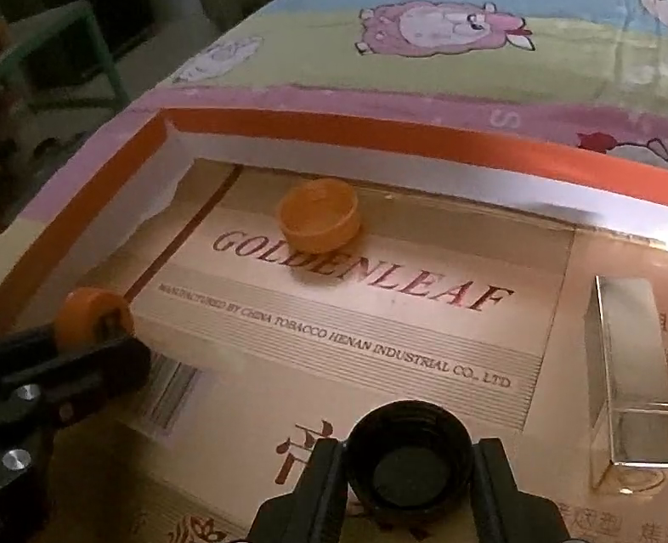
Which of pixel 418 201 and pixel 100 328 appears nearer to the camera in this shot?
pixel 100 328

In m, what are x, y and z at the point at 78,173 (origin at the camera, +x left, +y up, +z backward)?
(0.149, 0.058, -0.277)

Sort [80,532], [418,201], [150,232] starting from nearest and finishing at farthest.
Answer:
[80,532] → [418,201] → [150,232]

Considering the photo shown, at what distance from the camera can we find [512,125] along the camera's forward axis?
0.23 meters

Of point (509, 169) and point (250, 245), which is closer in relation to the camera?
point (509, 169)

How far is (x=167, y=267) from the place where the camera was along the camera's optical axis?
0.655ft

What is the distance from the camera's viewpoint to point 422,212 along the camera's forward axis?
0.19 m

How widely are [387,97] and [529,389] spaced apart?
0.584 ft

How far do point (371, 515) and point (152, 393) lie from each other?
82 millimetres

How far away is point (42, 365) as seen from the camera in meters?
0.13

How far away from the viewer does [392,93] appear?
0.26 m

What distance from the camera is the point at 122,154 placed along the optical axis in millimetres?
218

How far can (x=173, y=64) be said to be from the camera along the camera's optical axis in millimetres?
2066

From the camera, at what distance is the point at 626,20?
0.30 metres

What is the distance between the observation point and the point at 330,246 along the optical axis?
185 mm

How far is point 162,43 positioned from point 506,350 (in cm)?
259.0

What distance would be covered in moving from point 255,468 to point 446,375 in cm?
6.0

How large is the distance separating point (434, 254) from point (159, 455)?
110 mm

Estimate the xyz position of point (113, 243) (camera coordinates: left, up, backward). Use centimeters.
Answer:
(9.8, 1.4, -21.8)

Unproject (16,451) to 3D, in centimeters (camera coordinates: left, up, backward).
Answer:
(7.2, -3.7, -9.7)

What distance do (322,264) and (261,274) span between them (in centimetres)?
2.2

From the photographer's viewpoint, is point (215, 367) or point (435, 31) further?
point (435, 31)

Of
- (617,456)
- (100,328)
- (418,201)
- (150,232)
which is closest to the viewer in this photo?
(617,456)
